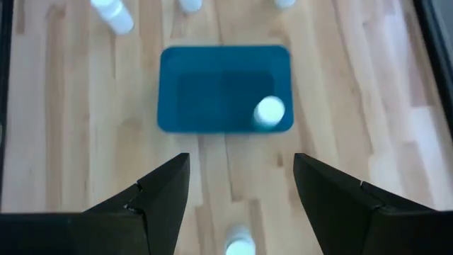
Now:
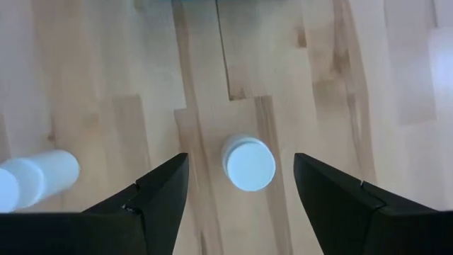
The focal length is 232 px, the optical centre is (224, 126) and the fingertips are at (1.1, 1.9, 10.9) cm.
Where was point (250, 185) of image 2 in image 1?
out of view
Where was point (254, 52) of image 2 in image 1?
[249, 168]
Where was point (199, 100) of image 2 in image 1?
[211, 200]
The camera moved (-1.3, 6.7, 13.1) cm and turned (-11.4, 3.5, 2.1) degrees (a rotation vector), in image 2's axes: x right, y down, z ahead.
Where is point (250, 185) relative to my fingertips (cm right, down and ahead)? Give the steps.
Same point in image 1: out of view, so can't triangulate
Depth by eye ≈ 16.2 cm
Right of the camera = (x − centre x) × depth ÷ focal length = (250 − 224) × 16.2 ÷ 232 = 1.8 cm
Down from the camera = (y − centre y) × depth ÷ focal length = (185 − 126) × 16.2 ÷ 232 = 4.1 cm
From the fingertips = (right, down, depth) − fingertips = (1.8, 4.1, 16.2) − (1.1, 1.9, 10.9) = (0.7, 2.2, 5.3) cm
Between the fingers? no
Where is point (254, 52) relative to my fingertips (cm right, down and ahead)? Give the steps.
Same point in image 1: (249, 168)
Lens distortion: small
Without the rotation = (249, 168) rotated by (11.4, -3.5, -2.1) degrees = (235, 121)
Shift in y = 121 − 52 = 69 px
Pixels from centre = 121 − 126 = -5 px
Depth = (focal length × move down − pixels from centre × move ahead) ÷ shift = (232 × 6.7 − (-5) × 13.1) ÷ 69 = (1554.4 − (-65.5)) ÷ 69 = 1619.9 ÷ 69 = 23.5 cm
Right of the camera = (x − centre x) × depth ÷ focal length = (254 − 224) × 23.5 ÷ 232 = 3.0 cm
Down from the camera = (y − centre y) × depth ÷ focal length = (52 − 126) × 23.5 ÷ 232 = -7.5 cm
From the fingertips = (right, down, depth) − fingertips = (3.0, -7.5, 23.5) − (1.1, 1.9, 10.9) = (1.9, -9.4, 12.6) cm
Between the fingers? no
